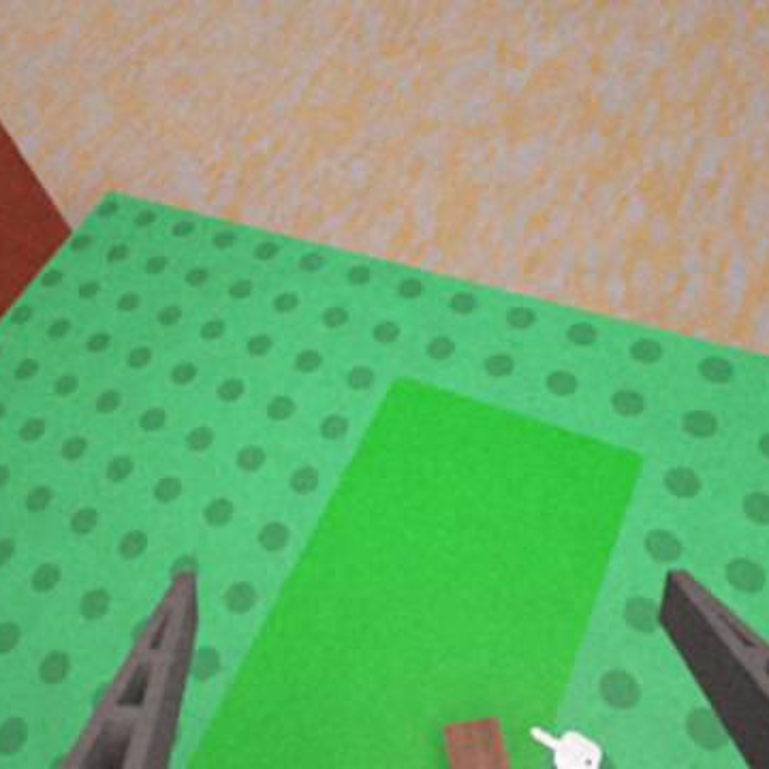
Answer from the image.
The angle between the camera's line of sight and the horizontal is 56 degrees.
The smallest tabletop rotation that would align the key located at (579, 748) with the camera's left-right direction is 30 degrees.
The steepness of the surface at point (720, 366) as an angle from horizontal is 0 degrees.
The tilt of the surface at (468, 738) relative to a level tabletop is 0 degrees.
